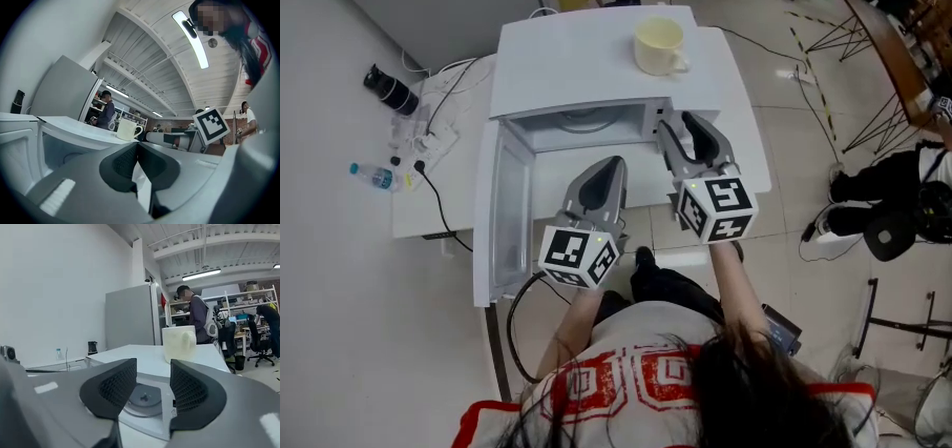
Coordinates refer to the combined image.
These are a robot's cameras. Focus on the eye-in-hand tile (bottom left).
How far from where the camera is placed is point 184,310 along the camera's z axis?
3.064 m

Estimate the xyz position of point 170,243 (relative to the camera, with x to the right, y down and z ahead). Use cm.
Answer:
(61.1, -200.6, 138.6)

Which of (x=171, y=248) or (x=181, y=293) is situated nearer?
(x=181, y=293)

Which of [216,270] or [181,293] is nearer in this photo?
[181,293]

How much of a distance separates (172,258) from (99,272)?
215.8 cm

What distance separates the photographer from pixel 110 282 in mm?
1063

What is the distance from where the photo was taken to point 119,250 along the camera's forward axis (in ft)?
3.715

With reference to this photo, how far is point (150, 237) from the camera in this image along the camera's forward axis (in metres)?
1.278

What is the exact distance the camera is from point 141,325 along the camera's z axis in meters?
0.782

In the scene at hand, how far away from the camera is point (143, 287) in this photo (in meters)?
0.738

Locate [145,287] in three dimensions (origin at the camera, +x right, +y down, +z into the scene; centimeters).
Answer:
(4.1, -40.3, 73.0)

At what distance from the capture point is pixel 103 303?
3.284 feet

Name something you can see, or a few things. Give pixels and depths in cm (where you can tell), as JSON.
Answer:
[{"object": "cup", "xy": [178, 342], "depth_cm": 19.3}, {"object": "glass turntable", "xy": [142, 399]}]

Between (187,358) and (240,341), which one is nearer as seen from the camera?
(187,358)

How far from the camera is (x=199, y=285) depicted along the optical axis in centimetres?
266.8

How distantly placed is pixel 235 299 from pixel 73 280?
4.029 meters

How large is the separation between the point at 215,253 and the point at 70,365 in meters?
3.296

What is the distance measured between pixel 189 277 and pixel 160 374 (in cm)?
294.5
